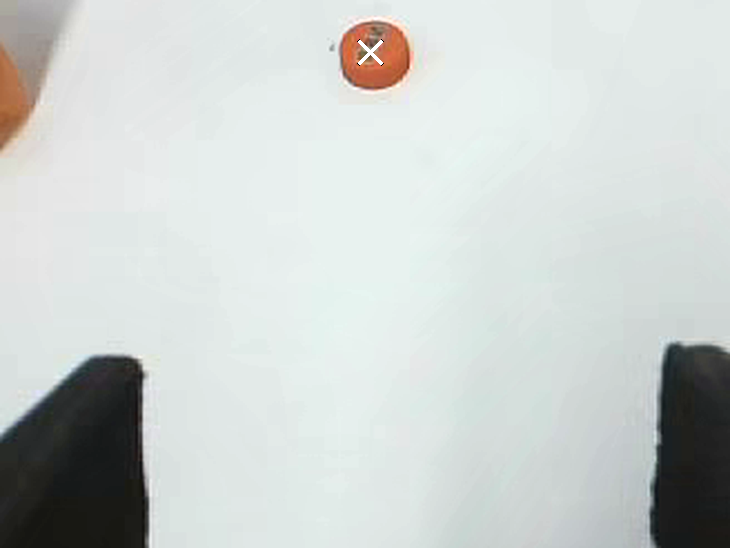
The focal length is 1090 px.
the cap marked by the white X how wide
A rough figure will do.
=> 3 centimetres
